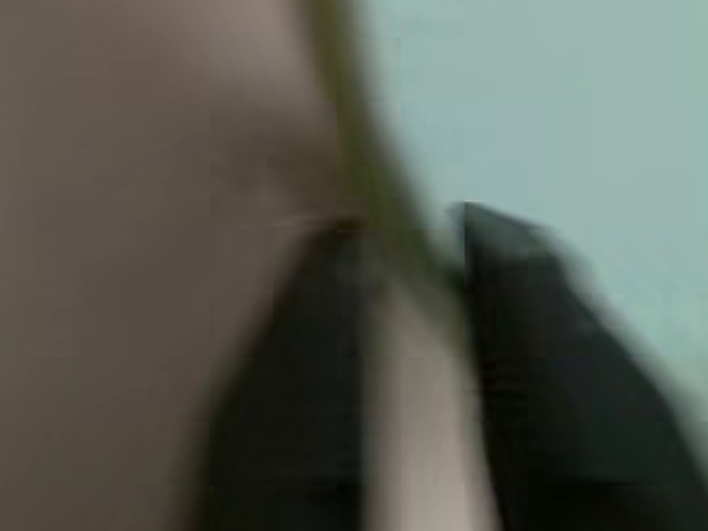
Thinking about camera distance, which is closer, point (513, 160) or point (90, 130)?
point (90, 130)

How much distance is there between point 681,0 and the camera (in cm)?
16.4

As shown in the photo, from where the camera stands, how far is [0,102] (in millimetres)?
88

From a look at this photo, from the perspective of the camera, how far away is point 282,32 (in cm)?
11.0

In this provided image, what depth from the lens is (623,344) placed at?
7.5 cm

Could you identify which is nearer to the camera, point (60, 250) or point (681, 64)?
point (60, 250)

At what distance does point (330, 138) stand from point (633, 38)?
7.7 cm

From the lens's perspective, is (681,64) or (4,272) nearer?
(4,272)

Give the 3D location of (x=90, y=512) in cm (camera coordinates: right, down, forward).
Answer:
(-3.0, 2.8, 9.1)

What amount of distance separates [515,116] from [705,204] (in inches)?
2.41

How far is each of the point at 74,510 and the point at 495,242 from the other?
56mm

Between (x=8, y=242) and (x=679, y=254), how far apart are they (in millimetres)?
128

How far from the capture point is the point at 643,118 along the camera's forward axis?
155mm

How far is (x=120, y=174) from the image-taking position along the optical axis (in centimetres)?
9.6

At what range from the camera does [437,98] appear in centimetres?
12.1

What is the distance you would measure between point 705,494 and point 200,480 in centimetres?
4.0

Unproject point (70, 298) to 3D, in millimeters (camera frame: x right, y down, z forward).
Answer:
(-33, 4, 91)

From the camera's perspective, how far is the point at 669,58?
16.1 centimetres

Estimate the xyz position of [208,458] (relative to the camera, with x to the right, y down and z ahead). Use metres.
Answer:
(-0.012, 0.016, 0.066)

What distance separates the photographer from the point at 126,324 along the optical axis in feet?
0.310

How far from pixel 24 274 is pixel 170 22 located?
0.038 meters
